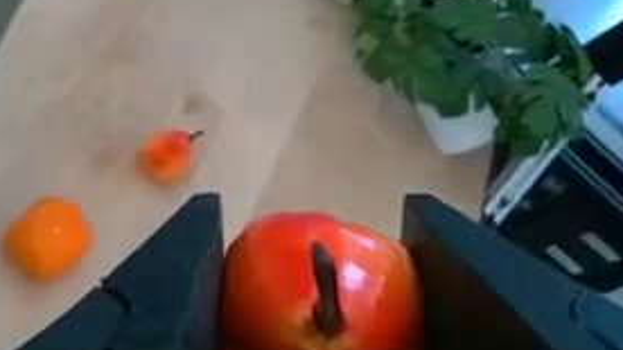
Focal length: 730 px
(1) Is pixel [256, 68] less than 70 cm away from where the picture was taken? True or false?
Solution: True
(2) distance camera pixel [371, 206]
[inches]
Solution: Approx. 22.3 in
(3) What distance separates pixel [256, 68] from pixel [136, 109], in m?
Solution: Approx. 0.116 m
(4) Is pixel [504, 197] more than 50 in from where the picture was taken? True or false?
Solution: False
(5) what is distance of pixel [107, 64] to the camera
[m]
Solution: Approx. 0.466 m
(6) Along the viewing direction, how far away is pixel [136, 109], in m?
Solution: Approx. 0.465 m
